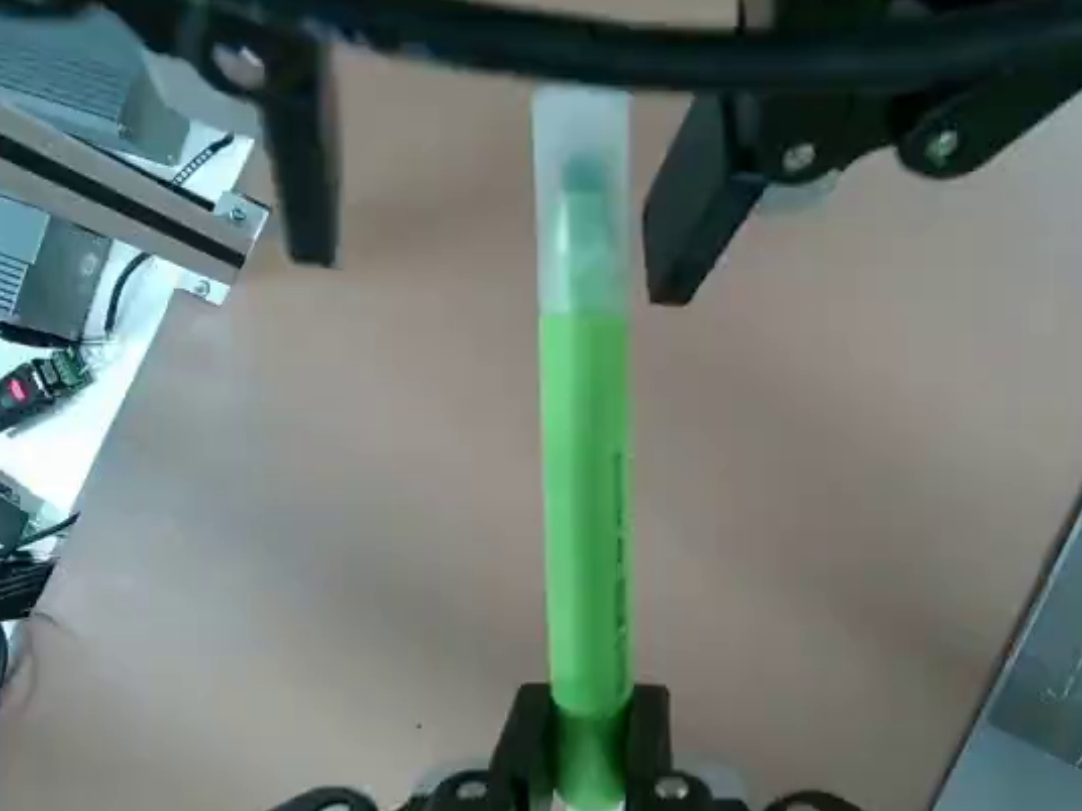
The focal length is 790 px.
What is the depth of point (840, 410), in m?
0.495
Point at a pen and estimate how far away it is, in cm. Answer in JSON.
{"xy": [588, 485], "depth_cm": 13.0}
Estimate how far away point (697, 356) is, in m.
0.509
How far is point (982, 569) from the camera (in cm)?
47.9
